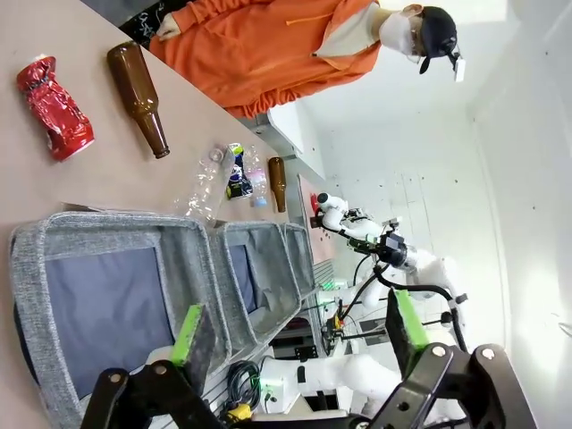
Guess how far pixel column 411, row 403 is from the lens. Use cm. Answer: 7.0 centimetres
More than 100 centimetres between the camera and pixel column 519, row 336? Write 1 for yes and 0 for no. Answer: 1
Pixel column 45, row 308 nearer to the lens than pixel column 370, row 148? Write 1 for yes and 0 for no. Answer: 1
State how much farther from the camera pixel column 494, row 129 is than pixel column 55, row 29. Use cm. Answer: 248.5 centimetres
